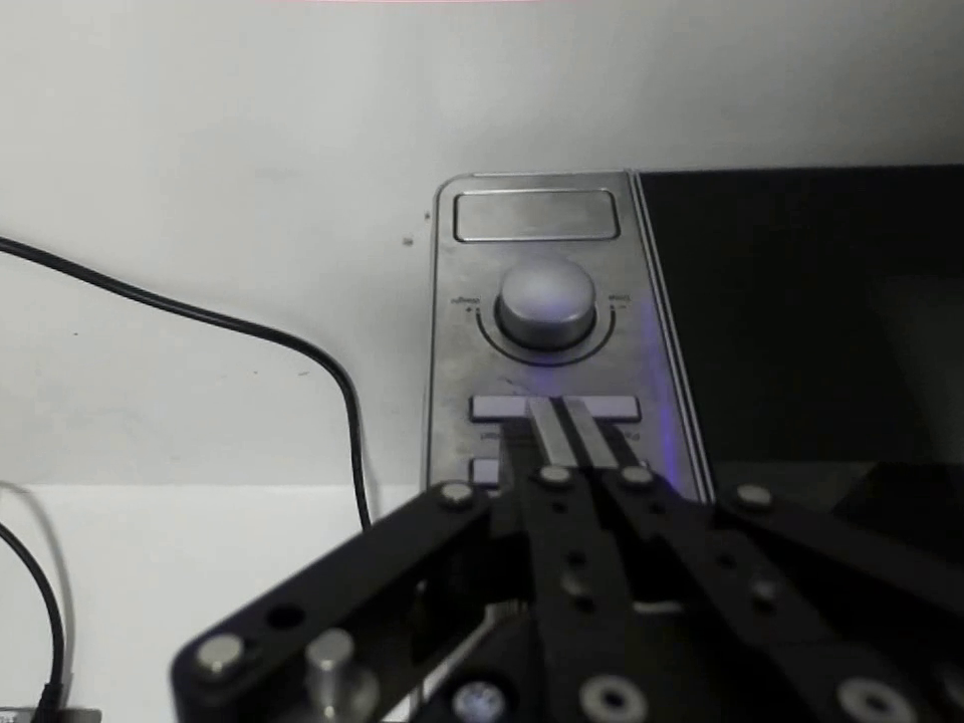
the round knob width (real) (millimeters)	31
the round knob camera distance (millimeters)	218
